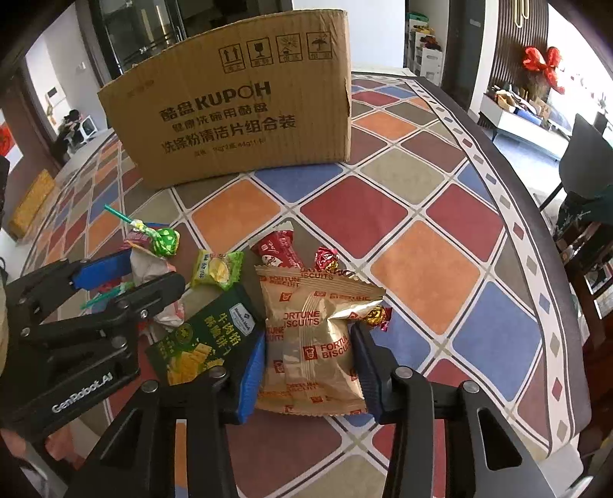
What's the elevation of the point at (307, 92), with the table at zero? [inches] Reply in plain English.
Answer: Its height is 3.2in.
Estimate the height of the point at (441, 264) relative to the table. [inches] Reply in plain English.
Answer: Its height is 0.0in.
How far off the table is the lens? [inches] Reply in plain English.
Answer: It's 5.5in up.
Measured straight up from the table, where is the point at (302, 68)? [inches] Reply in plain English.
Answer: Its height is 4.0in.
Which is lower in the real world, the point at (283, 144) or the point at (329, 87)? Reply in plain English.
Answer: The point at (283, 144) is lower.
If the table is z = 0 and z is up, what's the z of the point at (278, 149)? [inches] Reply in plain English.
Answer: Its height is 1.0in.
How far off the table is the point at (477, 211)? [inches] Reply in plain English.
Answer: Its height is 0.0in.
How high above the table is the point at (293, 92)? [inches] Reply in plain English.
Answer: It's 3.2in up.
